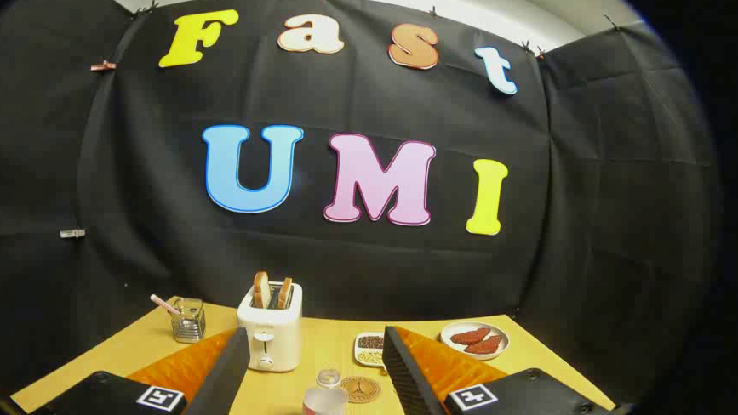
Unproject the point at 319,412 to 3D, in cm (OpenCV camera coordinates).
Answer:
(-4.6, 28.4, 24.6)

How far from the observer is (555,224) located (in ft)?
3.374

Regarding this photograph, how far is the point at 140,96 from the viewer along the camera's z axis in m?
0.647

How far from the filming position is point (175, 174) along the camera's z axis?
69.8 cm

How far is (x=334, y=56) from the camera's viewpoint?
32.71 inches

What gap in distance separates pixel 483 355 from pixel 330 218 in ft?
2.023

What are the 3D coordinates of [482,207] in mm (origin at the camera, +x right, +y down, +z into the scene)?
(419, -1, 969)

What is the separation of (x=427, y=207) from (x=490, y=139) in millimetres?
422

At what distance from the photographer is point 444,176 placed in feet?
3.031

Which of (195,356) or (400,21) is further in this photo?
(400,21)

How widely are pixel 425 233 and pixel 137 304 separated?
1.027m

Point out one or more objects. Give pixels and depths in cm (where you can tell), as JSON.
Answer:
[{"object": "round brown coaster", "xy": [360, 389], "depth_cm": 42.2}, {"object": "small snack dish", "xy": [371, 348], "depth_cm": 58.6}, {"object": "small clear bottle", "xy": [329, 378]}, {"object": "metal mesh holder", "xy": [188, 319]}, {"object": "white toaster", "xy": [271, 328], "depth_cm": 42.8}]

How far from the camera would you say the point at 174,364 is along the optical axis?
0.078 m

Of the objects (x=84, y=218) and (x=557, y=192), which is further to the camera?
(x=557, y=192)

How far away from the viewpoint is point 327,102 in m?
0.824

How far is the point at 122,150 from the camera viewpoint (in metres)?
0.634

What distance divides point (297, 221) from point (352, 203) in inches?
6.96
